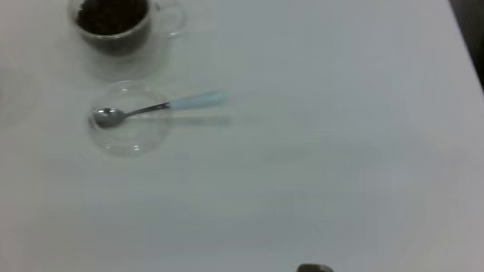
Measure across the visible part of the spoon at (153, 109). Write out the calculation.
Actual size ≈ 14.0 cm
Opposite edges: (94, 119), (227, 99)
Apparent size = √((227 − 94)² + (119 − 99)²) = 134 px
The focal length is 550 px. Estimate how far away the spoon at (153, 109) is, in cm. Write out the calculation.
Distance from the camera = focal length × actual size ÷ apparent size = 550 × 14.0 ÷ 134 = 57.5 cm
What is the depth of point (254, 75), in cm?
60.1
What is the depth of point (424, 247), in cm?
48.6
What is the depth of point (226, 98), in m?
0.585
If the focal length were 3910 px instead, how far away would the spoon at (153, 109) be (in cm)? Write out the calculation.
Distance from the camera = focal length × actual size ÷ apparent size = 3910 × 14.0 ÷ 134 = 408.5 cm
